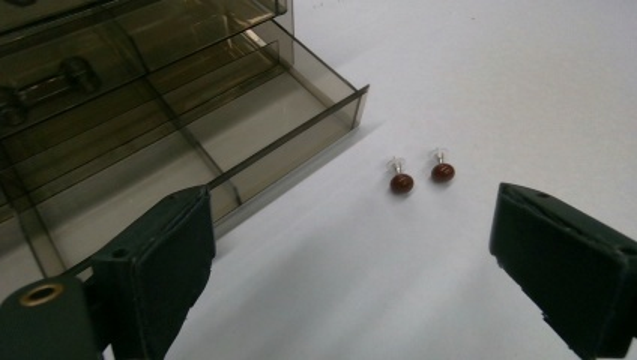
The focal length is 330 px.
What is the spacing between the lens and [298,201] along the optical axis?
0.516 ft

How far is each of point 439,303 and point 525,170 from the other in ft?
0.30

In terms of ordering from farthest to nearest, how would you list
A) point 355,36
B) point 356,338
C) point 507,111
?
point 355,36 > point 507,111 > point 356,338

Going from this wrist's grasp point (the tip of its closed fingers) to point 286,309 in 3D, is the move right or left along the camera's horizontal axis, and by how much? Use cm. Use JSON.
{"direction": "left", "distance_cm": 2.3}

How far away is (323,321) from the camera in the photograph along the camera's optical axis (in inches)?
5.12

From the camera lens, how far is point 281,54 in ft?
0.63

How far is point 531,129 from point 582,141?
0.095 ft

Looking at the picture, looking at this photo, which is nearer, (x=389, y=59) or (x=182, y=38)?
(x=182, y=38)

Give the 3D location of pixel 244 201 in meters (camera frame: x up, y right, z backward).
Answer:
(-0.010, -0.035, -0.152)

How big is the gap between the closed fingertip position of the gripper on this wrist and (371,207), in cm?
4.7

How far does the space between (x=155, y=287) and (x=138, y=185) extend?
0.11 metres

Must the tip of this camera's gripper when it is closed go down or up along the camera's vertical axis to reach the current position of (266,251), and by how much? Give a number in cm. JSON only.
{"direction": "down", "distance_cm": 2.4}

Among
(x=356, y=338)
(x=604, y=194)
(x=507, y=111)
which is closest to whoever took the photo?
(x=356, y=338)

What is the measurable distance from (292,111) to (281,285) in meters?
0.10

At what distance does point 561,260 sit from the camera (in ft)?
0.22

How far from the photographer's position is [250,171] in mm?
136

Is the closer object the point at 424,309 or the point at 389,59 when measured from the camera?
the point at 424,309

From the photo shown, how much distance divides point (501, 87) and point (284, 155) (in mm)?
151

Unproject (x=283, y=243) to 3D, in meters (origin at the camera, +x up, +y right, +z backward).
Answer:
(-0.028, -0.016, -0.146)

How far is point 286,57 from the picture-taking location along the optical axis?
19.2cm

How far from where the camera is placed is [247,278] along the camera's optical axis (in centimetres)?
13.8

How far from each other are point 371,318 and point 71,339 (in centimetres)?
10.8

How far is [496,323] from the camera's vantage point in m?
0.13

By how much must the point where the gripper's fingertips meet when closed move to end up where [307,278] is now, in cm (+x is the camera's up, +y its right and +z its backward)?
(-3.4, -1.4, -2.5)

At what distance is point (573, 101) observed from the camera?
0.20 meters

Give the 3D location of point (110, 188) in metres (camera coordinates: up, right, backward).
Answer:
(-0.004, -0.100, -0.155)

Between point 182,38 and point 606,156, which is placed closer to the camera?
point 182,38
